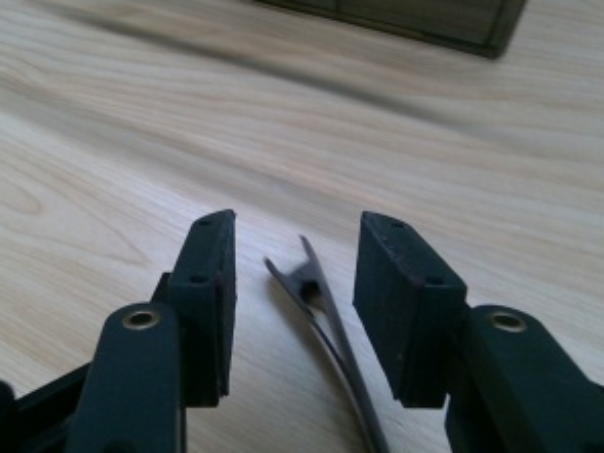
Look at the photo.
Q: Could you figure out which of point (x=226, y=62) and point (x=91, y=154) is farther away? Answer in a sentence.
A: My answer is point (x=226, y=62).
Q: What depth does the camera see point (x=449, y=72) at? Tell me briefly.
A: About 8.1 inches.
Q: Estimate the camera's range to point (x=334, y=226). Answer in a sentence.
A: Point (x=334, y=226) sits about 6.1 inches away.
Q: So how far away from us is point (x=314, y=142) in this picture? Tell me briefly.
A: About 7.0 inches from the camera.
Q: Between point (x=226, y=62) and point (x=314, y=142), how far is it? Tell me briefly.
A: Looks like 2.7 inches.
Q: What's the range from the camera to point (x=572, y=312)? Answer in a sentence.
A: Point (x=572, y=312) sits about 5.4 inches away.
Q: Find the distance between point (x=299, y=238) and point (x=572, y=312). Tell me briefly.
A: Around 3.3 inches.
